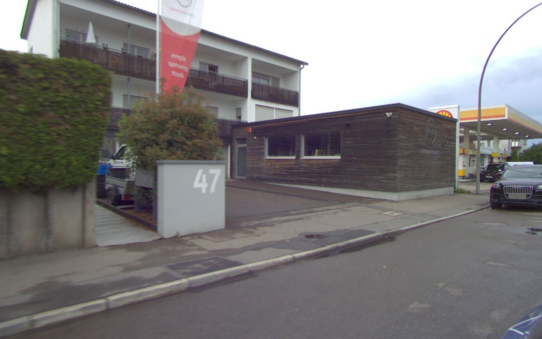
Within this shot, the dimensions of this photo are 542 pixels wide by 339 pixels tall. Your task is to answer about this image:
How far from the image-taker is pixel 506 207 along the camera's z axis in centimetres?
1265

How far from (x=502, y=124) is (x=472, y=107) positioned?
6589mm

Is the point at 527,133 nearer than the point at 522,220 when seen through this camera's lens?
No

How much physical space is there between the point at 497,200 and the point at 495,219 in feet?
14.2

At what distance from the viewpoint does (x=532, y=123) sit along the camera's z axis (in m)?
29.1

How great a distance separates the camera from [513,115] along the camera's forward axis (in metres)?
24.3

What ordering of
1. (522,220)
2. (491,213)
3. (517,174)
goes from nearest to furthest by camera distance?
(522,220), (491,213), (517,174)

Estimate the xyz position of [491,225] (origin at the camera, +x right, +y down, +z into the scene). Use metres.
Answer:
(6.22, 1.38, 8.45)

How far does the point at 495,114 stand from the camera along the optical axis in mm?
24364

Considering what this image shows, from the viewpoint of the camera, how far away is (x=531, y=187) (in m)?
11.8

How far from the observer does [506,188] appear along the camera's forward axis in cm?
1233

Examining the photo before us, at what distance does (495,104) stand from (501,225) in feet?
68.1

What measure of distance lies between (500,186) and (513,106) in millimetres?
16496

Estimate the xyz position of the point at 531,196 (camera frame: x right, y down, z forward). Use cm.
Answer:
(1015, 92, 1180)

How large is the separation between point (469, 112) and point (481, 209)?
18329 mm

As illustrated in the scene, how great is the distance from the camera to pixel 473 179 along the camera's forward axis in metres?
29.5

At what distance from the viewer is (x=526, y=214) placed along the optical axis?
10.8 meters

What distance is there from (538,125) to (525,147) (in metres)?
48.1

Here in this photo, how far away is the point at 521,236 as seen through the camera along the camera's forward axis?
7289 millimetres

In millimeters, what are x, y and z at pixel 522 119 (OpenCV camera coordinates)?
(22127, -3913, 26508)

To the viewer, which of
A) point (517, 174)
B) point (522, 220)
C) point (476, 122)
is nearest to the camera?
point (522, 220)

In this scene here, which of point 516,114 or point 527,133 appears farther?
point 527,133

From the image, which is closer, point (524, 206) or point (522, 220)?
point (522, 220)
